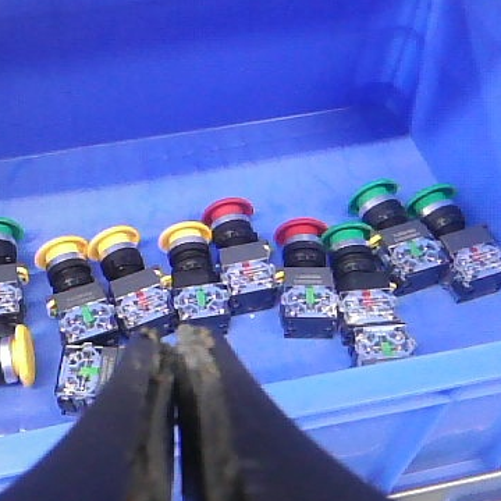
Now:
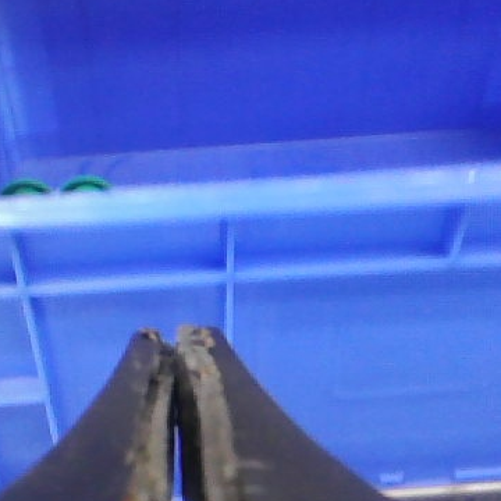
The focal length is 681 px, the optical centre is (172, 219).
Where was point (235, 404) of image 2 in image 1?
on the gripper
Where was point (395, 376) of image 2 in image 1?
hidden
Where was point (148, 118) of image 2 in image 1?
[43, 125]
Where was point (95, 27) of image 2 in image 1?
out of view
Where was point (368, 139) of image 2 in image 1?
[252, 123]
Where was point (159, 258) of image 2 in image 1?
hidden
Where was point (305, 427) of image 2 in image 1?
hidden
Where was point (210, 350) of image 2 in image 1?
on the gripper
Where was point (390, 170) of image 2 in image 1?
[272, 161]
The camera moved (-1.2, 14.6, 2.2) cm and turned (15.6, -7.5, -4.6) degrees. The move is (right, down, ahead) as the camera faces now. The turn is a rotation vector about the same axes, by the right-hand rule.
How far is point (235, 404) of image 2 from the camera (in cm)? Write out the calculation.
Match in image 1: it moves with the camera, so can't triangulate
Depth by eye ≈ 8.6 cm
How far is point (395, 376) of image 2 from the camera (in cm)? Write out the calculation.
Match in image 1: hidden, so can't triangulate
Depth by eye ≈ 25.0 cm
